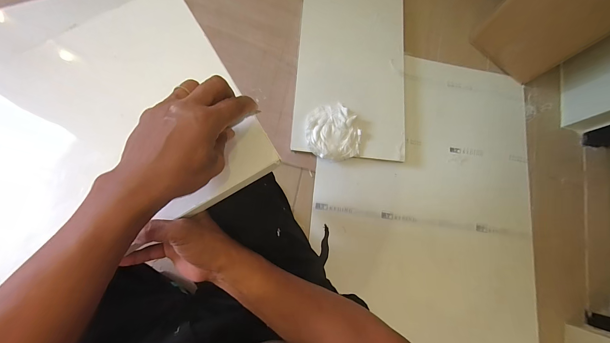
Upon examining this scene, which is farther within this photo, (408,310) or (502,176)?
(502,176)

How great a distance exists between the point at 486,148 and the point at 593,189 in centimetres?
44.6

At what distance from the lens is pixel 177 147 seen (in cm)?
23.2

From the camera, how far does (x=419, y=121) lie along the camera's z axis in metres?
0.928

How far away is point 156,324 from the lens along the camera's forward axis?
1.148 ft

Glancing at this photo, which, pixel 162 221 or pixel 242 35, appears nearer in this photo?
pixel 162 221

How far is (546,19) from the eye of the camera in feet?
2.640

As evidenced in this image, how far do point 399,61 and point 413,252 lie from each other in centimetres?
66.6

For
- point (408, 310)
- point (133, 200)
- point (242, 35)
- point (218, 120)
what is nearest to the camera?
point (133, 200)

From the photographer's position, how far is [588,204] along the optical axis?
3.095ft

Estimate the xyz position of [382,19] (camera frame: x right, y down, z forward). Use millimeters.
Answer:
(279, -549, 948)

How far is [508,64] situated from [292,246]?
42.91 inches

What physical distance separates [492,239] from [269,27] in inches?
41.28

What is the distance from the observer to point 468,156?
0.904 meters

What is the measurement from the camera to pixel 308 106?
2.793 ft

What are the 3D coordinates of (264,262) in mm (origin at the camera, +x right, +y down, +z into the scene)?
(-50, 113, 326)

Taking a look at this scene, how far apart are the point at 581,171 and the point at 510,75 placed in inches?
17.86

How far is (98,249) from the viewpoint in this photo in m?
0.217

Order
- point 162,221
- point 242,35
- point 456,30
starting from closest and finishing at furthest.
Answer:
point 162,221 → point 242,35 → point 456,30

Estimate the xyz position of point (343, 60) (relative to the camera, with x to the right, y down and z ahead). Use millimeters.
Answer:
(137, -393, 927)

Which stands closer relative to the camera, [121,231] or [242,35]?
[121,231]

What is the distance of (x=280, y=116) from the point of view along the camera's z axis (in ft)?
2.812

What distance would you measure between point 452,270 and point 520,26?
2.710 ft
